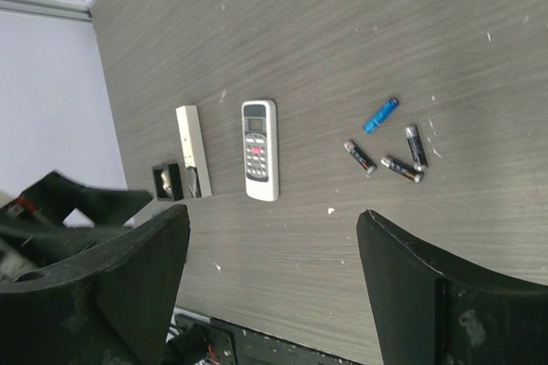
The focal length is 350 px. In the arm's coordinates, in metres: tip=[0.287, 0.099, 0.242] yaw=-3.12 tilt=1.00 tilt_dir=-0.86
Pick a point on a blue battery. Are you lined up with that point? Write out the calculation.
Blue battery: at (390, 105)
Where the gripper would land if lowered vertically: (458, 161)
Error right in the image ~ -0.063 m
Error up in the image ~ 0.049 m
Image right, in the arm's axes = (cos(yaw), sin(yaw)) = (cos(-3.12), sin(-3.12)) = (-1.000, -0.022)
Image up, in the arm's axes = (-sin(yaw), cos(yaw)) = (0.022, -1.000)
Move = error right * image right + error up * image up = -0.063 * (-1.000, -0.022) + 0.049 * (0.022, -1.000) = (0.064, -0.048) m
Target = tip + move = (0.287, 0.099) + (0.064, -0.048) = (0.351, 0.051) m
Length of the move = sqrt(0.064**2 + (-0.048)**2) = 0.080 m
Lined up (within 0.02 m)? 0.080 >= 0.02, so no
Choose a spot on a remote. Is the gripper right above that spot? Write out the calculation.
Remote: at (259, 123)
Where the gripper would land if lowered vertically: (458, 161)
Error right in the image ~ -0.240 m
Error up in the image ~ 0.027 m
Image right, in the arm's axes = (cos(yaw), sin(yaw)) = (cos(-3.12), sin(-3.12)) = (-1.000, -0.022)
Image up, in the arm's axes = (-sin(yaw), cos(yaw)) = (0.022, -1.000)
Move = error right * image right + error up * image up = -0.240 * (-1.000, -0.022) + 0.027 * (0.022, -1.000) = (0.241, -0.022) m
Target = tip + move = (0.287, 0.099) + (0.241, -0.022) = (0.528, 0.077) m
Length of the move = sqrt(0.241**2 + (-0.022)**2) = 0.242 m
Lined up (within 0.02 m)? 0.242 >= 0.02, so no
